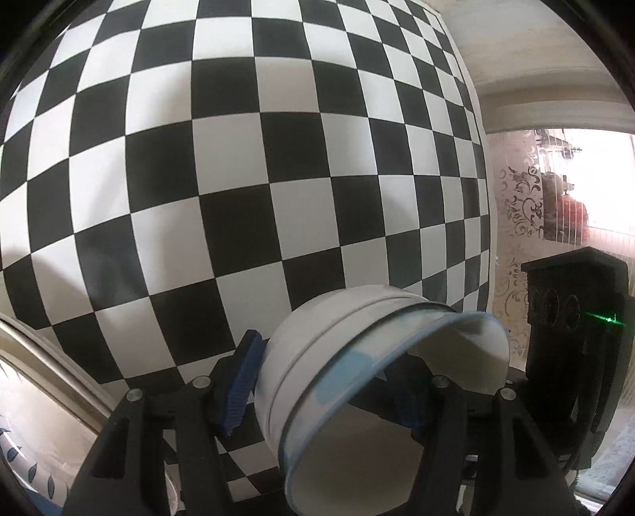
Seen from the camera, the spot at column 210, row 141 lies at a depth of 11.9 centimetres.
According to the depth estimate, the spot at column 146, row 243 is 11.1 centimetres from the camera.
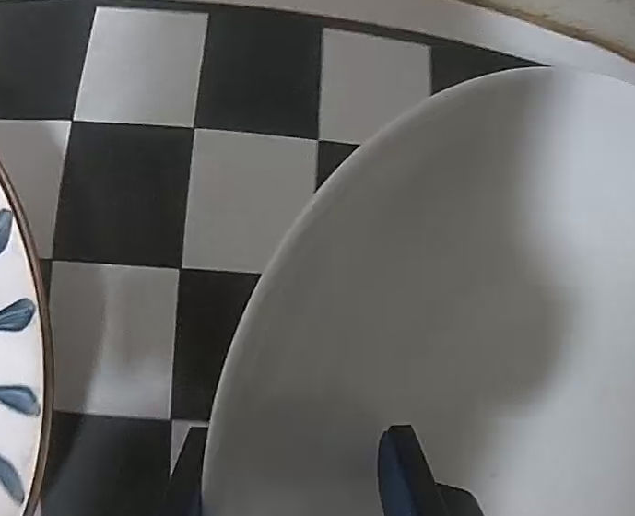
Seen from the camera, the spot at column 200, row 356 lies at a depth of 19.4 centimetres.
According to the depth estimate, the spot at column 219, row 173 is 20.5 centimetres from the camera.
